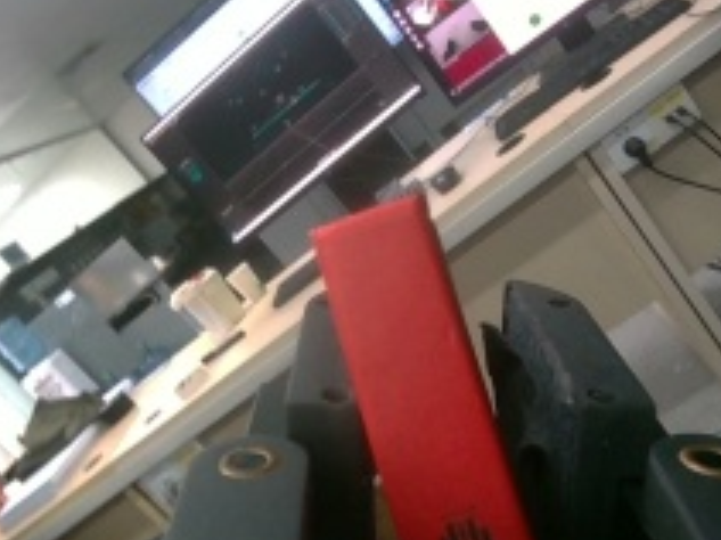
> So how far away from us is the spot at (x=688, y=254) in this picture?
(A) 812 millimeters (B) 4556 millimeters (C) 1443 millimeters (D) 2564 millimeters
(C)
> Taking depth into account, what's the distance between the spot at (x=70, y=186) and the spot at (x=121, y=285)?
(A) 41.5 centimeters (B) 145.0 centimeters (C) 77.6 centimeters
(C)
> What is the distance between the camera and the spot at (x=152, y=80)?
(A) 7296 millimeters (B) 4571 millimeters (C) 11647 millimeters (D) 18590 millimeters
(B)
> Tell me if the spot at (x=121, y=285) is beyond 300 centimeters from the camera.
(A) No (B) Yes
(B)
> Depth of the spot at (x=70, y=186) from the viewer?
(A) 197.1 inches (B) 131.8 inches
(A)
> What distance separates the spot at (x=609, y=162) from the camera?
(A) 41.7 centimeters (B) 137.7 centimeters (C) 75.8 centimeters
(B)
